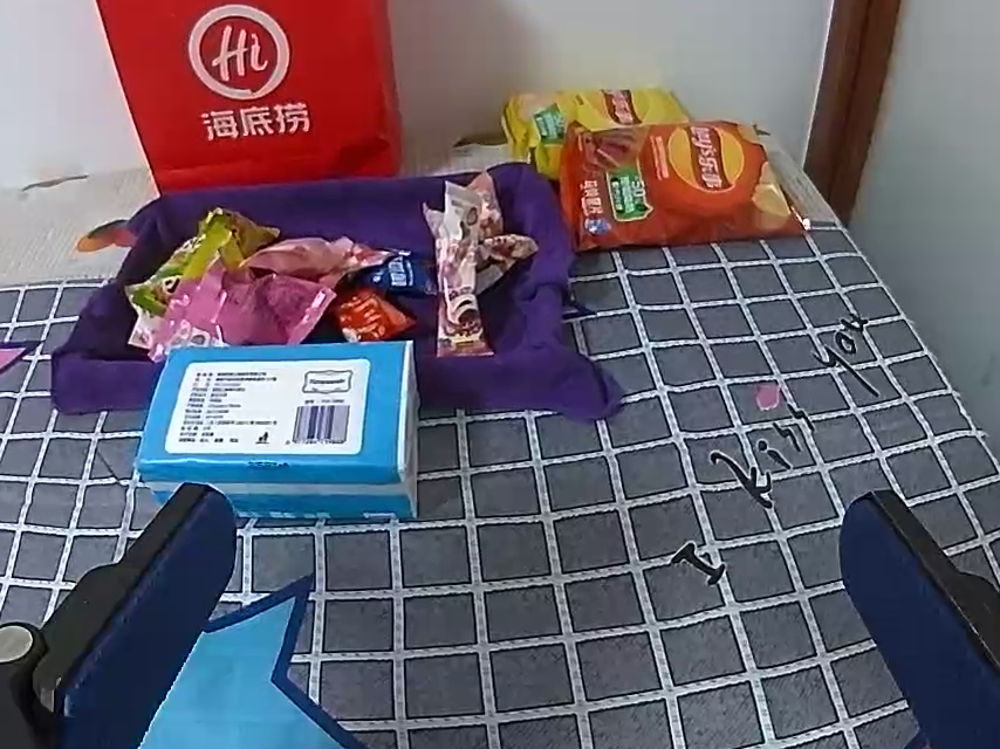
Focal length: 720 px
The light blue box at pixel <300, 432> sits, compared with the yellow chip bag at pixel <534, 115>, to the left in the photo.
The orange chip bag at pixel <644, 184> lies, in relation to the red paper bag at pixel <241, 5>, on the right side of it in the image.
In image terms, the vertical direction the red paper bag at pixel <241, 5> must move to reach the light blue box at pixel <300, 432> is down.
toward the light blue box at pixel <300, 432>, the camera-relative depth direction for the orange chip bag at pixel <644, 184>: closer
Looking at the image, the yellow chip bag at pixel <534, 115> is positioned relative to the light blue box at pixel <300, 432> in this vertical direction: up.
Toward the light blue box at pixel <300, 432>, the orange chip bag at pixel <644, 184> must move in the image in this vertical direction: down.
